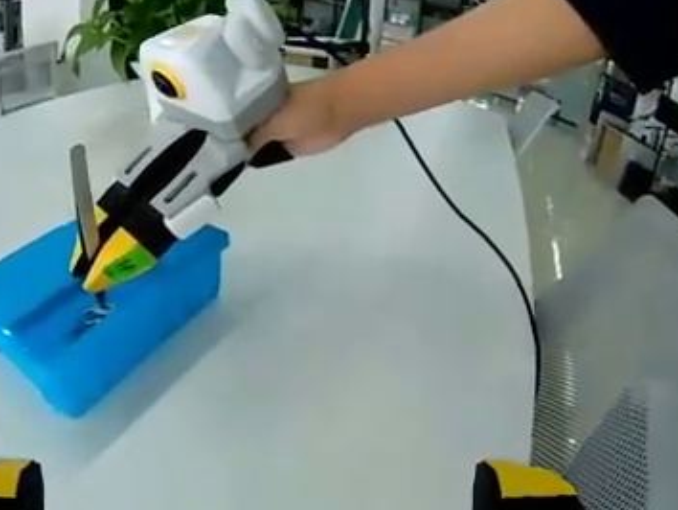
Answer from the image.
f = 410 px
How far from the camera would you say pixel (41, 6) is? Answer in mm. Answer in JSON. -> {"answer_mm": 2198}
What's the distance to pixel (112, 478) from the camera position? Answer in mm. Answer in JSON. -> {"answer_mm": 161}
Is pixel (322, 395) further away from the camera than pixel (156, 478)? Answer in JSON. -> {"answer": true}
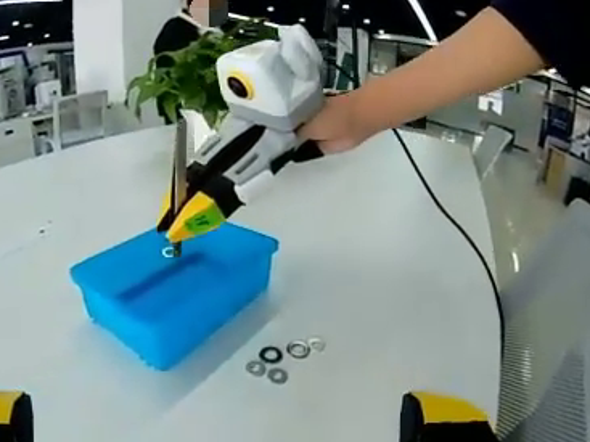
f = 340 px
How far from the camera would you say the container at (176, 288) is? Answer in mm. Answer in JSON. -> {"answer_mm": 323}
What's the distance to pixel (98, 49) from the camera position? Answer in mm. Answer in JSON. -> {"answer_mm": 2707}
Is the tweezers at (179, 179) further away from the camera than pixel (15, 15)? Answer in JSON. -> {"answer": false}
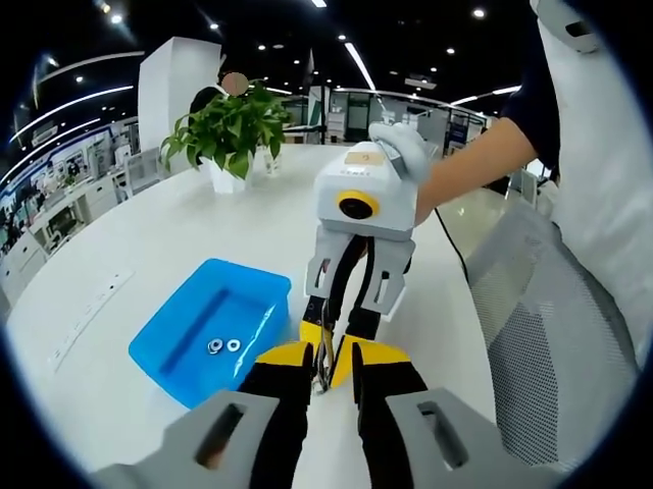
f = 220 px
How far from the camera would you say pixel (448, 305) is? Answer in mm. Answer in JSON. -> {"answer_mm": 264}
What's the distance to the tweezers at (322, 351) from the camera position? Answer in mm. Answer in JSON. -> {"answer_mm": 146}
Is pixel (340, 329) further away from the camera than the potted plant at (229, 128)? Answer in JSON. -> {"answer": false}
